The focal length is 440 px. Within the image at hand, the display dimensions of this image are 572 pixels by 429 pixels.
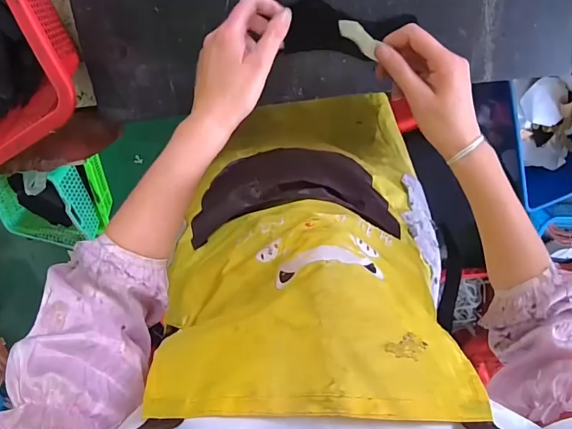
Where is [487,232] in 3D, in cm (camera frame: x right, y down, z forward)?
(18.4, 2.2, 37.0)

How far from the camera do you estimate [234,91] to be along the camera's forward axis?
1.122 feet

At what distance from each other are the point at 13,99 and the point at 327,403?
511 millimetres

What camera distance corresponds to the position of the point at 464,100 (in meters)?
0.350

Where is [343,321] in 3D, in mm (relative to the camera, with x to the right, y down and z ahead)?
(32, 62, 242)

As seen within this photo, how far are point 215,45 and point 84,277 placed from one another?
0.723ft

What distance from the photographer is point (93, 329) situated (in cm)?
27.9

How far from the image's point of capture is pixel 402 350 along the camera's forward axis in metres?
0.229

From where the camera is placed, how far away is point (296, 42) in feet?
1.422

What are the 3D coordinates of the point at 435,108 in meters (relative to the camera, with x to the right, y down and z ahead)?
(0.128, -0.087, 0.346)

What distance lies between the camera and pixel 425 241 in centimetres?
50.7

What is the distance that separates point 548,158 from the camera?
96.8 centimetres

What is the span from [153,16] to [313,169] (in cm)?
24.3

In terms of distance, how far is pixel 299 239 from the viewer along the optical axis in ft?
1.105

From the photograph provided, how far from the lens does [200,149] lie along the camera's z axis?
349mm

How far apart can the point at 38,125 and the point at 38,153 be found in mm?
186

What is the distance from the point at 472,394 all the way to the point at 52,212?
4.585 ft
